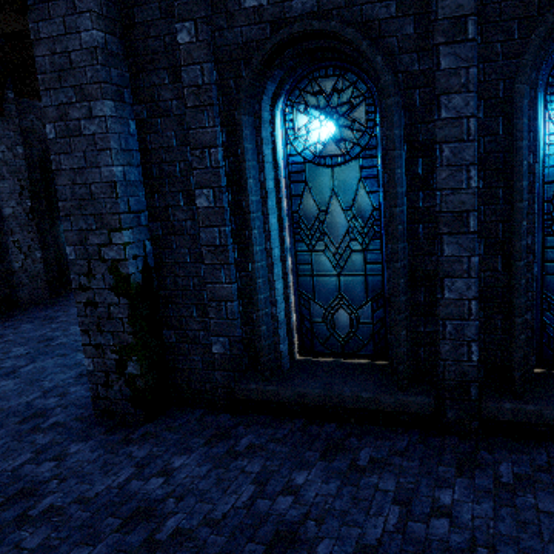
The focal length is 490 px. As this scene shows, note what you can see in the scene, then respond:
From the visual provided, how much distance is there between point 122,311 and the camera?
6.67 m

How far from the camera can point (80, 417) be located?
24.0 feet

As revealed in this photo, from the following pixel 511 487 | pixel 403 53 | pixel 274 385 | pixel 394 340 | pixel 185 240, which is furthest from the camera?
pixel 185 240

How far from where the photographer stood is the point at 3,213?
14.3 m

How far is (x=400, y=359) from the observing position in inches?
217

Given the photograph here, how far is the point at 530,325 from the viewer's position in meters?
5.05

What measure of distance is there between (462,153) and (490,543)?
369 cm

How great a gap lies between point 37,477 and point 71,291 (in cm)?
1171

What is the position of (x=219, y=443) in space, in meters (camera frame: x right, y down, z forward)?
(-0.67, 2.03, 6.13)

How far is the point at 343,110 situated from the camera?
5.84 metres

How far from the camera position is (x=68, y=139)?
643 cm

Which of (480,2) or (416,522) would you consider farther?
(480,2)

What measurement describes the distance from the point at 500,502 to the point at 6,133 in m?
15.0

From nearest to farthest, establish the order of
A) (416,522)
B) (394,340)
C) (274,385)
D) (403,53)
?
(416,522), (403,53), (394,340), (274,385)

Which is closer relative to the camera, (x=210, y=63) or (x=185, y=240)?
(x=210, y=63)

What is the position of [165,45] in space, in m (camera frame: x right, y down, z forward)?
(-1.32, -2.83, 6.18)

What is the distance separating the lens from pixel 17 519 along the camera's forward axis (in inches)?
203

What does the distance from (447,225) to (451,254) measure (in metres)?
0.33

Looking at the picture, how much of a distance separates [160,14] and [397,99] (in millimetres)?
3147

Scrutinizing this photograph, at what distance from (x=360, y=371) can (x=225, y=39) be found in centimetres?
432

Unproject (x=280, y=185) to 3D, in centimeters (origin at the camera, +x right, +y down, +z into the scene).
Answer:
(8, -116, 627)

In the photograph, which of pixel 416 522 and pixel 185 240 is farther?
pixel 185 240

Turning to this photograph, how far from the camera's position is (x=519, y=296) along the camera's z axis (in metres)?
4.84
